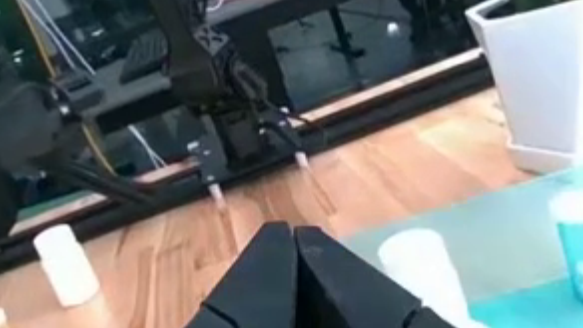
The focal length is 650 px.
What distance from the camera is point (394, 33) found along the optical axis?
355.2cm

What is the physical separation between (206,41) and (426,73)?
0.33m

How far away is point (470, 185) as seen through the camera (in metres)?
0.58

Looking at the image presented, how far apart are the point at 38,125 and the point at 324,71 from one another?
308.0 centimetres

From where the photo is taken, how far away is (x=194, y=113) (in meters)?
0.76

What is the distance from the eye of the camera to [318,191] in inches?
27.09

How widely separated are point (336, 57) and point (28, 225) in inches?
115.54

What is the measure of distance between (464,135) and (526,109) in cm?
17.1

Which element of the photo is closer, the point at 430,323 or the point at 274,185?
the point at 430,323

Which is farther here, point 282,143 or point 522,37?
point 282,143

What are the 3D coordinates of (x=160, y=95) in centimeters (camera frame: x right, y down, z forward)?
(-26.9, -14.2, 130.4)

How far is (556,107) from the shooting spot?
508mm

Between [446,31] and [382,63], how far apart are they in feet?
1.23

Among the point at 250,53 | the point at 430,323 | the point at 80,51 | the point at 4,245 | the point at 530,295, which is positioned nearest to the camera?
the point at 430,323

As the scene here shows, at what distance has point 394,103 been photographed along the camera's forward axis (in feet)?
2.73

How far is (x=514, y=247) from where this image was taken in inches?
16.84

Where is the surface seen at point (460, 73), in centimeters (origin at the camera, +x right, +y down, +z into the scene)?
(21.7, -11.9, 85.2)

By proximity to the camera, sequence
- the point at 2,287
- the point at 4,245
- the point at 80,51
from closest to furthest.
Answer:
the point at 2,287, the point at 4,245, the point at 80,51

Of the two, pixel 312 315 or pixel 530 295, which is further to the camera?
pixel 530 295

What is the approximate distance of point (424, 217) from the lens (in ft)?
1.39

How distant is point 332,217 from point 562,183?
0.830ft

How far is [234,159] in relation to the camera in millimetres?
788

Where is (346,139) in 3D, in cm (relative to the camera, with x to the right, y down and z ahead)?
(6.7, -3.2, 80.6)
